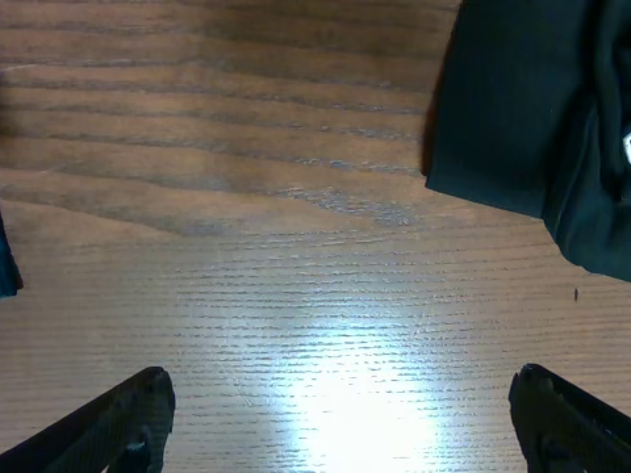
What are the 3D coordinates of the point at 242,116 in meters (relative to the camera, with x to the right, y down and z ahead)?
(-0.030, -0.049, 0.178)

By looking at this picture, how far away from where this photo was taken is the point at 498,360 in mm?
198

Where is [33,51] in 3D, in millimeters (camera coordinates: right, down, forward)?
(-110, -73, 174)

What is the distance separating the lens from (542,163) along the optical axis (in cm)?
17.2

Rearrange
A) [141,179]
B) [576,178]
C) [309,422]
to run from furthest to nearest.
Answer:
[309,422]
[141,179]
[576,178]

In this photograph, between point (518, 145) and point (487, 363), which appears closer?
point (518, 145)

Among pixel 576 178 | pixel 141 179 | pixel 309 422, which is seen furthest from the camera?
pixel 309 422

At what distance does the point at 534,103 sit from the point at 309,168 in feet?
0.318

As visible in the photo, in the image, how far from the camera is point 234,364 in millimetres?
199

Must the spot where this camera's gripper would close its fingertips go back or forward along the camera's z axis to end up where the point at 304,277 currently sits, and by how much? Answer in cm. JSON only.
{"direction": "forward", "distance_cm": 9.6}

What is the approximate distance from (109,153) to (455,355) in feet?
0.580

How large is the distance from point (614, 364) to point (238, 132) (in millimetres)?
208

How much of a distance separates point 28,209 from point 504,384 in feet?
0.747

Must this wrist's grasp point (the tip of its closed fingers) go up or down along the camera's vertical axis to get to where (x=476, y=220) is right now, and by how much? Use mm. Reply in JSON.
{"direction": "up", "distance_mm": 41}

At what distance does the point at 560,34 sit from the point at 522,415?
0.152 meters

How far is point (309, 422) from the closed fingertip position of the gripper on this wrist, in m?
0.123

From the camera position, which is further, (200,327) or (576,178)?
(200,327)

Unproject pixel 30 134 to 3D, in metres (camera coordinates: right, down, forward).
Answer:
(-0.115, -0.041, 0.180)

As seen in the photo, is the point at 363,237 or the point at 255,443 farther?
the point at 255,443

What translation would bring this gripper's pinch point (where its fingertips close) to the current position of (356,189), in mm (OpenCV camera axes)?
(13, -54, 88)

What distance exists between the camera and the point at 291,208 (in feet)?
0.606

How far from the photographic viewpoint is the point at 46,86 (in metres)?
0.176

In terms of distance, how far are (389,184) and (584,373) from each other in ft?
0.441

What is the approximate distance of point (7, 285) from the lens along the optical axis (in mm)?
185

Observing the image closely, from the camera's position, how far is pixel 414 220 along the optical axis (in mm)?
185

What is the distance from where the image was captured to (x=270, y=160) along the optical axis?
0.594 ft

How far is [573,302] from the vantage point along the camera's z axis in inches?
7.55
